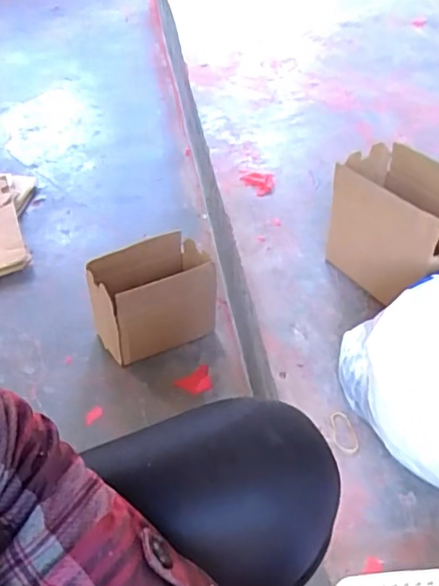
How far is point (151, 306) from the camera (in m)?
0.967
